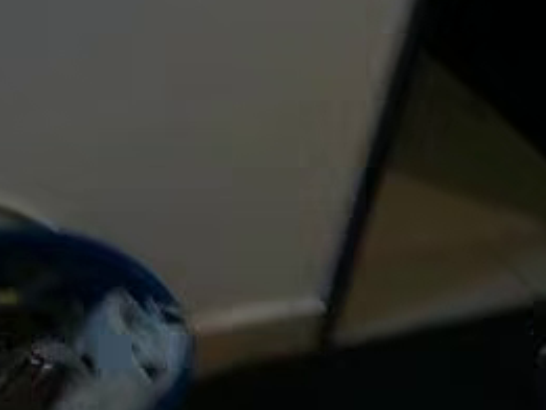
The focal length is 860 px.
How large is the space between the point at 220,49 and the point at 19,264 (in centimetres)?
31.0

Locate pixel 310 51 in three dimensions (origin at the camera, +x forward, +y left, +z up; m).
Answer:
(0.966, -0.042, 0.169)

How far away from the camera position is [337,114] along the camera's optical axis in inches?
40.96

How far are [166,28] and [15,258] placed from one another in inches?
11.22

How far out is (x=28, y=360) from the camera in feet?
0.34

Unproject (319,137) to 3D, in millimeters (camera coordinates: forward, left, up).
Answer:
(1050, -56, 81)

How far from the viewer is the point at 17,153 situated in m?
0.88

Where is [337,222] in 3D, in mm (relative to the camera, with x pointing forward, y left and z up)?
(1159, -87, -25)

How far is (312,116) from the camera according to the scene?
102.5 centimetres

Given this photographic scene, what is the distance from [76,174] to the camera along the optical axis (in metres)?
0.93

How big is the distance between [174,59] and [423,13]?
0.30 m

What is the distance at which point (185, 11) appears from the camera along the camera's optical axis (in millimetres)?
868

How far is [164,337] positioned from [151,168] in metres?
0.21

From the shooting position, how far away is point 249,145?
3.310 ft

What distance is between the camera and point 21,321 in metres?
0.84

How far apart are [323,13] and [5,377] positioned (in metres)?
0.88

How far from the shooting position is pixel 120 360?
0.84 metres
